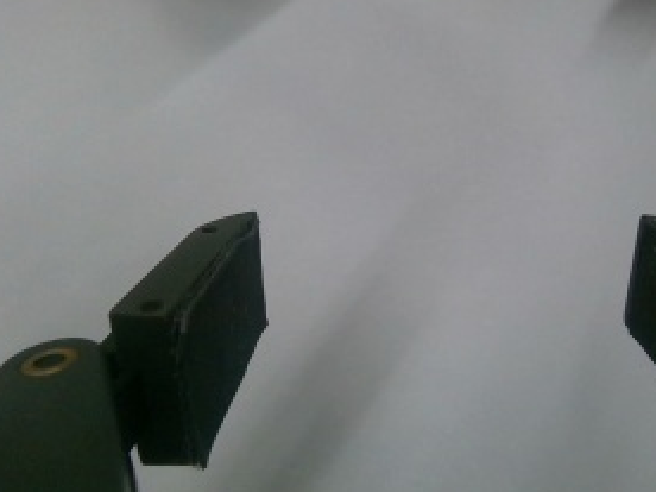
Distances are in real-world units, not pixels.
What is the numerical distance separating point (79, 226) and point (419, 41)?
15.0 cm

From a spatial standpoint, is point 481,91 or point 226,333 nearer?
point 226,333

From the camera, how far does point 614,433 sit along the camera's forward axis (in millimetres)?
147

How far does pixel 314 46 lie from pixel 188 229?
0.312 feet

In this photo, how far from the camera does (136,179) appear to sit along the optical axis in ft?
0.57

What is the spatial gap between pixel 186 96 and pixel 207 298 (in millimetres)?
134

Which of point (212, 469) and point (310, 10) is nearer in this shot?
point (212, 469)

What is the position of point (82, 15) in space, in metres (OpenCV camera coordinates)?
(-0.093, -0.088, 0.207)

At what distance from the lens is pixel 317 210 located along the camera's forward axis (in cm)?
17.5

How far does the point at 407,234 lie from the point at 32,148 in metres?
0.12

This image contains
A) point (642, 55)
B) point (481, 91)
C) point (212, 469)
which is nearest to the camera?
point (212, 469)

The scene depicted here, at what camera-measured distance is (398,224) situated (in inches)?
6.87

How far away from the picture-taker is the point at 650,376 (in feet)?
0.51

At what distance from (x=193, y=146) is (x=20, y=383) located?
4.98 inches

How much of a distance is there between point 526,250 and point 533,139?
53mm

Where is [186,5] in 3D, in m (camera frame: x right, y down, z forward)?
(-0.056, -0.097, 0.214)

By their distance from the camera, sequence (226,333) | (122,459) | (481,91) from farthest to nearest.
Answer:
(481,91) → (226,333) → (122,459)

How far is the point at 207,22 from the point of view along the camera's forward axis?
8.30 inches

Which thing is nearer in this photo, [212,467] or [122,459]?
[122,459]

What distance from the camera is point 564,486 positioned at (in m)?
0.14

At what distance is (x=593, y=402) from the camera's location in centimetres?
15.1

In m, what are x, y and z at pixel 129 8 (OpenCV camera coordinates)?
(-0.077, -0.094, 0.211)

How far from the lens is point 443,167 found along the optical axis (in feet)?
0.61
